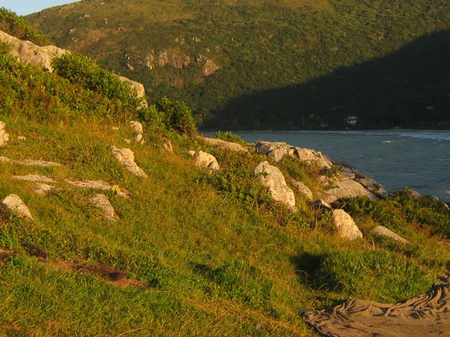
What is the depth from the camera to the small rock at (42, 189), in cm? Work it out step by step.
Edge pixels: (33, 184), (53, 190)
Real size across the view ~ 31.9 cm
Apparent size = sqrt((53 - 33)**2 + (190 - 184)**2) = 21 px
Focal length ~ 550 px
Distance from the camera = focal length * real size / apparent size = 550 * 31.9 / 21 = 835.5 cm
